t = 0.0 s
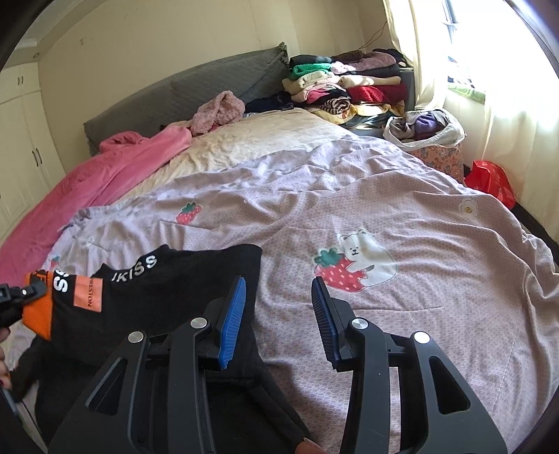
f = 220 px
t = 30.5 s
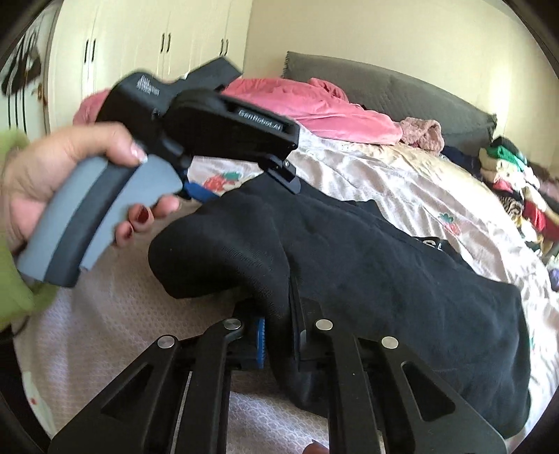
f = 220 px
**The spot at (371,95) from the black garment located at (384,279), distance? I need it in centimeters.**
197.3 cm

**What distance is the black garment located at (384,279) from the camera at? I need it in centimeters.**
16.3 cm

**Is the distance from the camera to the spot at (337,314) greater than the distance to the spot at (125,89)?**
yes

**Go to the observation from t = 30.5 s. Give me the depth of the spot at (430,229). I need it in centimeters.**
27.9 cm

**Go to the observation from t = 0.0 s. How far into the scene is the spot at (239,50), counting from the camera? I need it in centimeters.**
150.8 cm

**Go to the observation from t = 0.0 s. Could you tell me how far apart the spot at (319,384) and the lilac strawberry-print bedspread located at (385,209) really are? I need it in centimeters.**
24.7 cm

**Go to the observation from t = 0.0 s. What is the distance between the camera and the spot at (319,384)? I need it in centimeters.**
12.7 cm

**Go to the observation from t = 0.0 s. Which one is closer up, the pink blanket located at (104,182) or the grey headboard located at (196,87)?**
the pink blanket

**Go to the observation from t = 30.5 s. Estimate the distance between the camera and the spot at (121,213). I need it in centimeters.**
10.1 cm

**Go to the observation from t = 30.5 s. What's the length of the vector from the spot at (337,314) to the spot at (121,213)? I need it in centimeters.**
15.3 cm

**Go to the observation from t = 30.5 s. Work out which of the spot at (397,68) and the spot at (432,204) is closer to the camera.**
the spot at (432,204)

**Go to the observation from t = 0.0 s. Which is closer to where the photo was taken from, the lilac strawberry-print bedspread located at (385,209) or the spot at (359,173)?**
the lilac strawberry-print bedspread located at (385,209)

